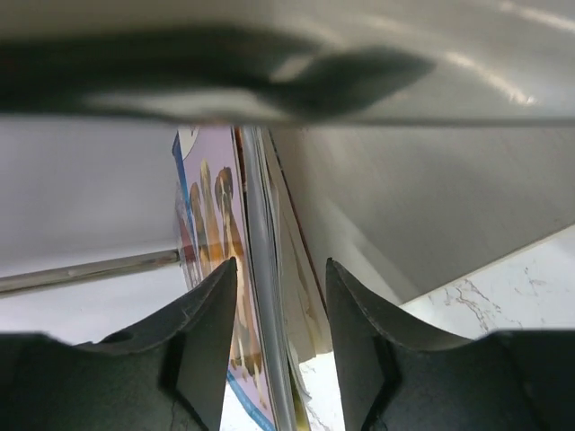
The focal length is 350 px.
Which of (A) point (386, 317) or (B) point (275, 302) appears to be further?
(B) point (275, 302)

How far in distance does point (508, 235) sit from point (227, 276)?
9.0 centimetres

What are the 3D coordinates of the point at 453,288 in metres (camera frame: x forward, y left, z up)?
(0.193, -0.093, -0.040)

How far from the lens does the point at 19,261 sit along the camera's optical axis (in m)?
0.400

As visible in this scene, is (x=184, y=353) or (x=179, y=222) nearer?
(x=184, y=353)

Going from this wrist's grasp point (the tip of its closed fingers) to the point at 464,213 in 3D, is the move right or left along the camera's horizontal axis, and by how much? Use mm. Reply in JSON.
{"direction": "right", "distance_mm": 60}

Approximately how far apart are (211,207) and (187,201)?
0.295 feet

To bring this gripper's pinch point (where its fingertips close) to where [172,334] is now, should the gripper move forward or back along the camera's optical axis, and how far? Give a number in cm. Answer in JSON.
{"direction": "back", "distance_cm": 7.6}

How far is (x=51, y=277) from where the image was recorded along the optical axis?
15.78 inches

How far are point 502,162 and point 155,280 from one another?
0.508 meters

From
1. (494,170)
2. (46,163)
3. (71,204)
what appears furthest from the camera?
(71,204)

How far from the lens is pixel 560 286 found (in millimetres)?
148

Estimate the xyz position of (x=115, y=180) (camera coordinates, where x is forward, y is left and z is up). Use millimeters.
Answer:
(388, 189, 39)

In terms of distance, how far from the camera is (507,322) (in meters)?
0.169

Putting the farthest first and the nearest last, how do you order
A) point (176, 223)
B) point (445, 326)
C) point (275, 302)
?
point (176, 223) > point (445, 326) > point (275, 302)

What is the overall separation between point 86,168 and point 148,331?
1.154 ft

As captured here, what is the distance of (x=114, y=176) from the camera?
38.4 centimetres

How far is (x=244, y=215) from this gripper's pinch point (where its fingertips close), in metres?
0.028

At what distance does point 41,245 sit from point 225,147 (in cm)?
34.7

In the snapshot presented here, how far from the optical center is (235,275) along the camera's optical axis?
133 millimetres

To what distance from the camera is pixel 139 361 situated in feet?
0.149

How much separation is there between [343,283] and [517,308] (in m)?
0.108

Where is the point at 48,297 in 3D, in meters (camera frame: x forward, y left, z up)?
(0.455, 0.310, -0.107)

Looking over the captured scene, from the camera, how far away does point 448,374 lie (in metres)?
0.041

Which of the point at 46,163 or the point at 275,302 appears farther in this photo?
the point at 46,163

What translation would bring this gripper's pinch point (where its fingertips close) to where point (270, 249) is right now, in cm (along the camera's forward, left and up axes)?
(0.8, 0.5, 0.6)

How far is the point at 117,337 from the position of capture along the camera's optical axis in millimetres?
71
